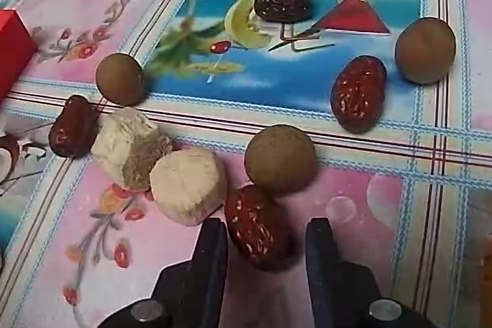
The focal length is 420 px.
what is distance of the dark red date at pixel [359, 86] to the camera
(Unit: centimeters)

Looks like 14.5 centimeters.

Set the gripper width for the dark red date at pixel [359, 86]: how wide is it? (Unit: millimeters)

About 19 millimeters, judging by the image.

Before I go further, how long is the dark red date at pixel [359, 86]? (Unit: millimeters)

It's about 29 millimeters long.

